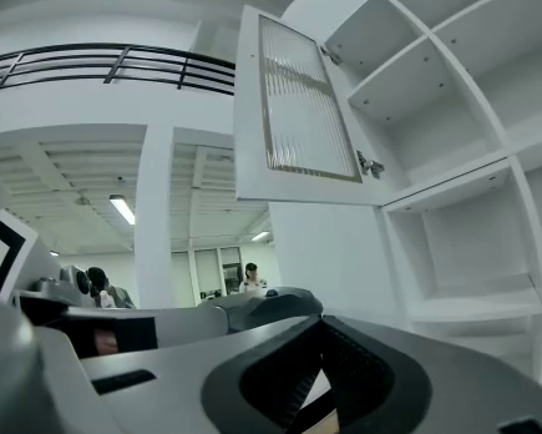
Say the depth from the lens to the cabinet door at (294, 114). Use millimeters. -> About 330 mm.
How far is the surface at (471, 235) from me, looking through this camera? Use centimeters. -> About 31.1 cm.
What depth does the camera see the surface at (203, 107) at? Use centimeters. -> About 158.7 cm.
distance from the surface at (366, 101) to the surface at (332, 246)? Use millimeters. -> About 647 mm.
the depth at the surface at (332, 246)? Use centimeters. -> About 87.4 cm.
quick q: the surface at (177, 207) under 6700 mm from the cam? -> Yes.
